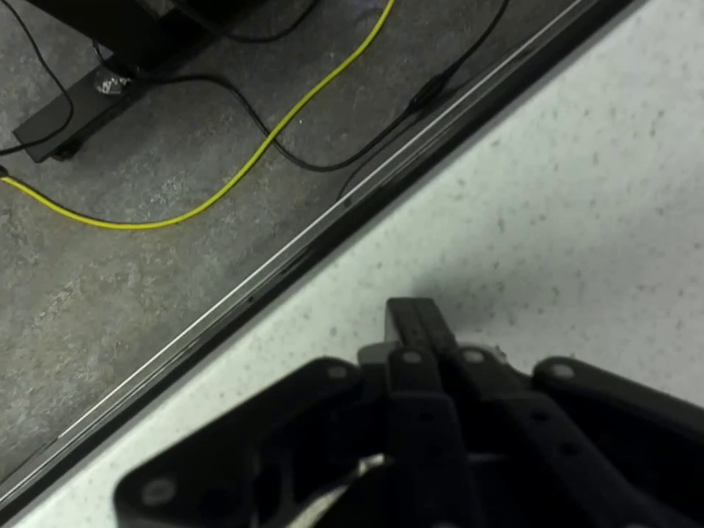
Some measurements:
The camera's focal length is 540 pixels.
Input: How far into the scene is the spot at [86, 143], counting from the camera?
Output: 1.017 metres
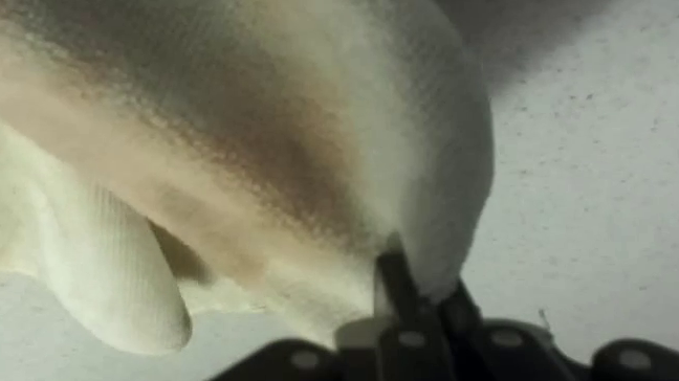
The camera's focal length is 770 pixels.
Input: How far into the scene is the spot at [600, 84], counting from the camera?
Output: 0.254 metres
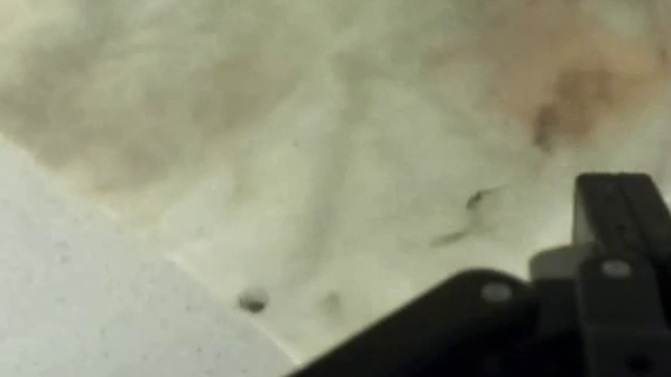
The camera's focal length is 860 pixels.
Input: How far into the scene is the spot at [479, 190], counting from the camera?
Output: 0.403 metres
